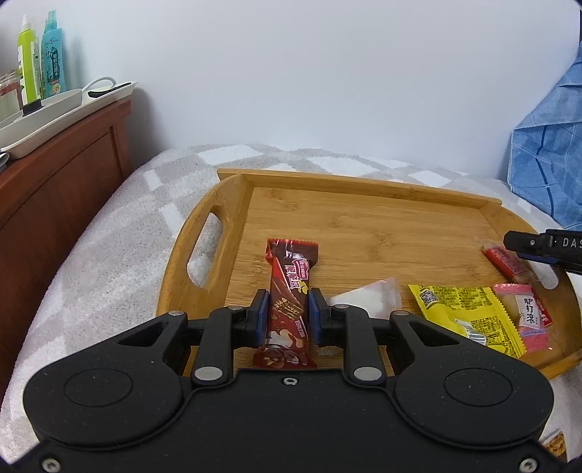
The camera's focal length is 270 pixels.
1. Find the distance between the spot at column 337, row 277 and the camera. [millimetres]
about 205 mm
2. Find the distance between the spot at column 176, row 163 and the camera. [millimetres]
about 398 mm
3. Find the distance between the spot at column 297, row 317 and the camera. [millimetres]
about 142 mm
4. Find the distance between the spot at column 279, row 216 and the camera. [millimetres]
about 264 mm
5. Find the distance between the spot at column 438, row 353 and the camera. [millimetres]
about 62 mm
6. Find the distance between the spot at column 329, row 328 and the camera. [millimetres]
about 99 mm
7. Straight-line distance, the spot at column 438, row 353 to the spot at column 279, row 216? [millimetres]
about 213 mm
